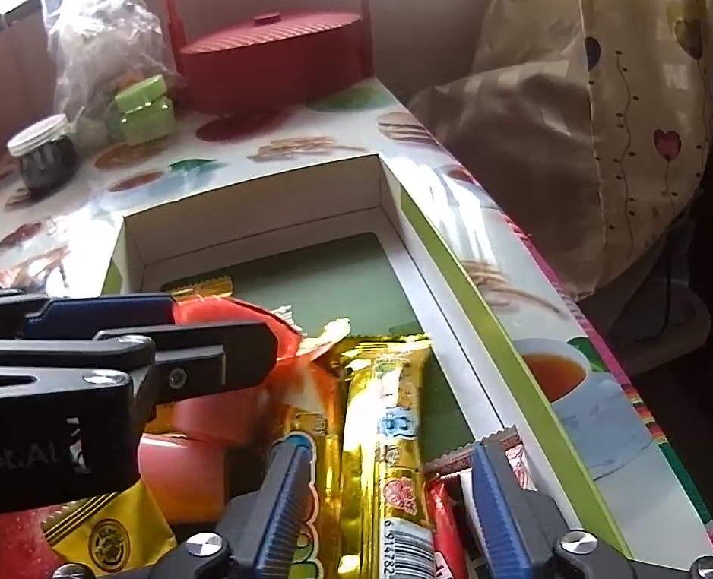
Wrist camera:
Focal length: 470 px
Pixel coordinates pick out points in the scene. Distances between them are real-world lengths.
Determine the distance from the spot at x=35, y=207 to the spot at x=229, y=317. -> 35 cm
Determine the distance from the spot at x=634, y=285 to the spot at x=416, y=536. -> 58 cm
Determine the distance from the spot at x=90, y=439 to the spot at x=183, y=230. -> 20 cm
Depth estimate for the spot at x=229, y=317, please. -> 15 cm
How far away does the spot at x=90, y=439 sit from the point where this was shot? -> 6 cm
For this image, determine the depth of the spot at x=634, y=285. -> 55 cm
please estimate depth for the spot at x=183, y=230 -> 25 cm
